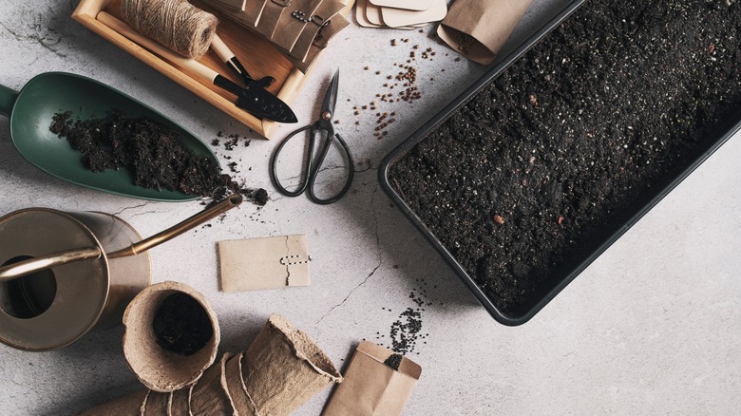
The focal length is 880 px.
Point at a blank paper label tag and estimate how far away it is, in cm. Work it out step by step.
Position in the image: (263, 263)
Edges: (220, 267), (309, 258)
Apparent span = sqrt((309 - 220)**2 + (267 - 258)**2) = 89 px
True span ~ 11.3 cm
Depth = focal length * true span / apparent span = 880 * 11.3 / 89 = 111.7 cm
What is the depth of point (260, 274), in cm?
111.8
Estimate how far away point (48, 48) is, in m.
1.109
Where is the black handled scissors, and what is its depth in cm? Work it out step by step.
Position in the image: (309, 159)
Edges: (300, 194), (338, 69)
Apparent span = sqrt((338 - 300)**2 + (194 - 69)**2) = 131 px
True span ~ 16.4 cm
Depth = focal length * true span / apparent span = 880 * 16.4 / 131 = 110.2 cm
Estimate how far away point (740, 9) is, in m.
1.127
